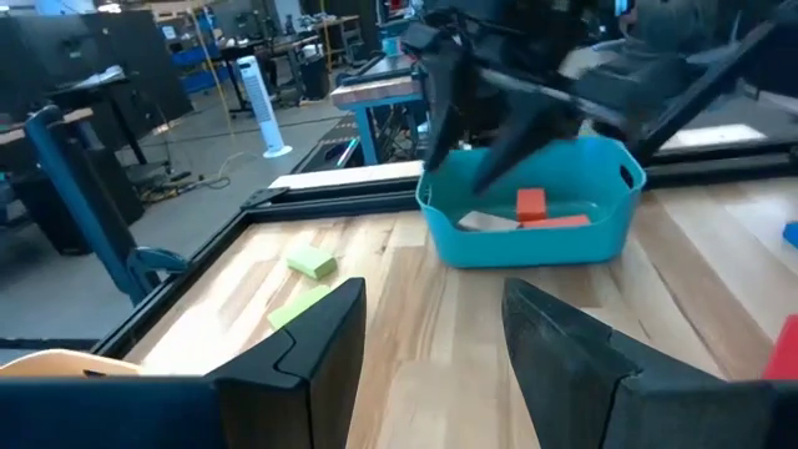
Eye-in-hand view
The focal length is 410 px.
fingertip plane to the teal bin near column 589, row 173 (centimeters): 34.5
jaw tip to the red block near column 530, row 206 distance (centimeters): 35.1
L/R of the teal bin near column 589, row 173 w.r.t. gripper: right
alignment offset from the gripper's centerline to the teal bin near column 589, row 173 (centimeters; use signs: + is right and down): (19.7, 4.1)
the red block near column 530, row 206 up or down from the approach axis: down
